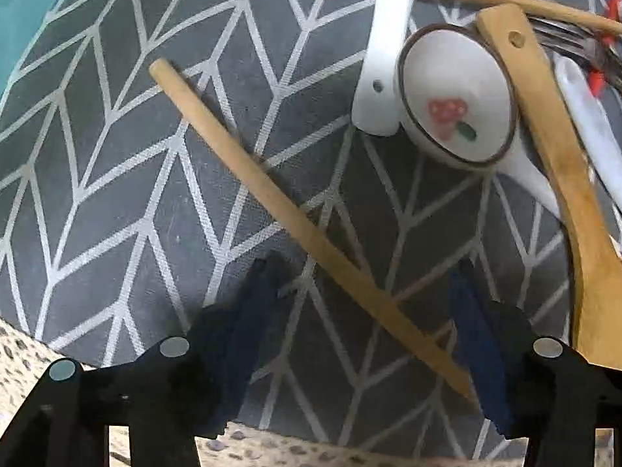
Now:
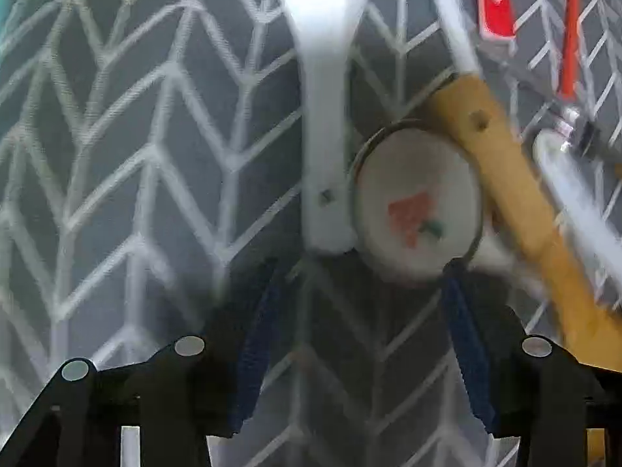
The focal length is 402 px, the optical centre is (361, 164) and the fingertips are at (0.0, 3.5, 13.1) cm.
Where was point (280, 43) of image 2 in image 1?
out of view
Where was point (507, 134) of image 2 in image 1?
[537, 55]
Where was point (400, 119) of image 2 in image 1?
[448, 23]
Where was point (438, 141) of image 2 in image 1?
[476, 46]
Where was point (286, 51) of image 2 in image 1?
out of view
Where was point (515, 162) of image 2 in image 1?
[543, 78]
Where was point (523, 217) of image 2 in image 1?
[546, 127]
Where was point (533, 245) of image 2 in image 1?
[554, 159]
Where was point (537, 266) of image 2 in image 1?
[557, 182]
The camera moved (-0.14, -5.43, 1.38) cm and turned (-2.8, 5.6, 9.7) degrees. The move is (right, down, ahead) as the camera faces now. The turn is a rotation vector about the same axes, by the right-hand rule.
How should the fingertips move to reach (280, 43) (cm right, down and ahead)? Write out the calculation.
Same point in image 1: out of view, so can't triangulate
Estimated depth ≈ 14.2 cm
Right of the camera ≈ -3.0 cm
Down from the camera ≈ -4.5 cm
From the fingertips = (right, down, depth) - fingertips = (-3.0, -4.5, 14.2) - (0.0, 3.5, 13.1) = (-3.0, -8.0, 1.1) cm
Between the fingers? no
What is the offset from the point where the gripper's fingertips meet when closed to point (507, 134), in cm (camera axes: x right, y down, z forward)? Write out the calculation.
Same point in image 1: (537, 55)
Lens distortion: too large to triangulate
Estimated depth ≈ 14.1 cm
Right of the camera ≈ 5.4 cm
Down from the camera ≈ -1.1 cm
From the fingertips = (right, down, depth) - fingertips = (5.4, -1.1, 14.1) - (0.0, 3.5, 13.1) = (5.4, -4.6, 1.0) cm
Between the fingers? no
